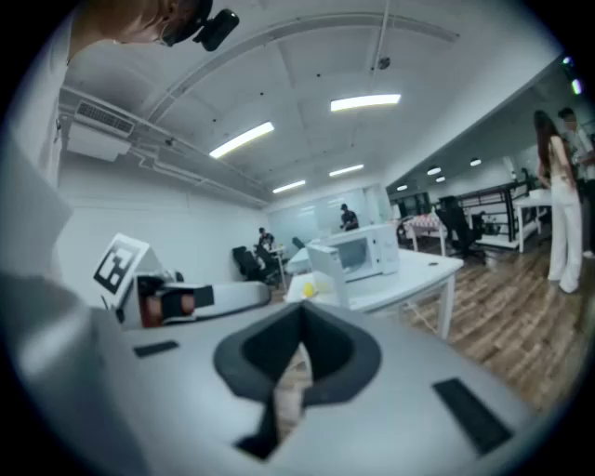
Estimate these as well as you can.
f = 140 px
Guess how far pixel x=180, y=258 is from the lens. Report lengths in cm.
The depth is 220cm.
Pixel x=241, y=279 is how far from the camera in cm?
The camera is 362cm from pixel x=241, y=279.
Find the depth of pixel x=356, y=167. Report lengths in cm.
That's 490cm.
